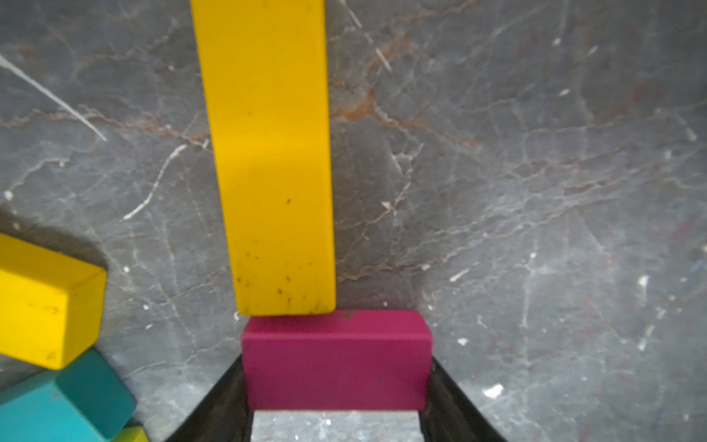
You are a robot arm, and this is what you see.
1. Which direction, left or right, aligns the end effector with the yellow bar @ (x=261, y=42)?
left
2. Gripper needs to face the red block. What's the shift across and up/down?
left by 0.0 cm; up by 1.8 cm
